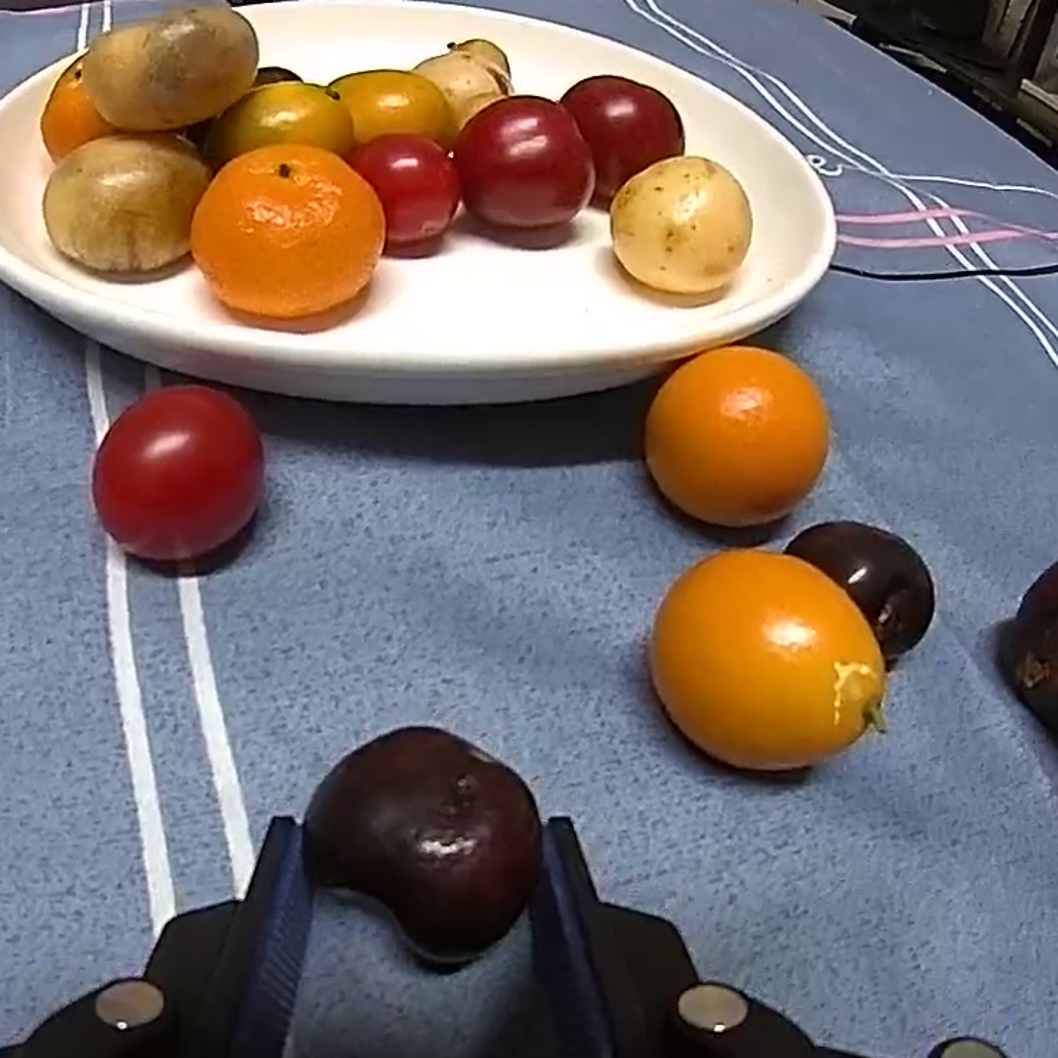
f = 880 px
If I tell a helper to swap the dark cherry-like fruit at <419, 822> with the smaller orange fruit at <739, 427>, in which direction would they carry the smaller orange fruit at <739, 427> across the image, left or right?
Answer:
Left.
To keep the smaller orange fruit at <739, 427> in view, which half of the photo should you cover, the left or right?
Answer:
Left.
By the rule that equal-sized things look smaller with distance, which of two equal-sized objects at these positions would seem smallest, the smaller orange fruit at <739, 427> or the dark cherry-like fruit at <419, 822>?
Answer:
The smaller orange fruit.
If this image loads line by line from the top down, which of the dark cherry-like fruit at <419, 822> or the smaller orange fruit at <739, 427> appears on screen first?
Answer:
The smaller orange fruit.
